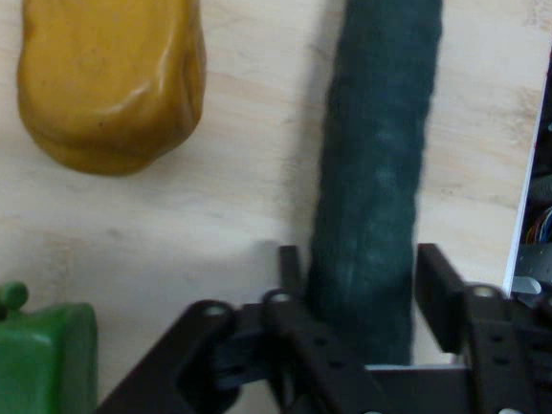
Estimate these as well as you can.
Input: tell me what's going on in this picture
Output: a black gripper is positioned around a long dark green cucumber on a light wooden surface, with a yellow-orange pepper-like object and a shiny green one off to the left.
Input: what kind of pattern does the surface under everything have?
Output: pale wood grain
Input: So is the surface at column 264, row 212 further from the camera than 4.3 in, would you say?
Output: Yes.
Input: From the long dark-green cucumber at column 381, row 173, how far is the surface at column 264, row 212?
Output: 1.9 in
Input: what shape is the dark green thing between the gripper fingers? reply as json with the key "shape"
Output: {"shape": "long cylinder"}
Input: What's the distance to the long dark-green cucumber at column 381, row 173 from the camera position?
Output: 6.8 in from the camera.
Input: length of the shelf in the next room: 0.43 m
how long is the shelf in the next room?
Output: the shelf in the next room is 0.43 m long.
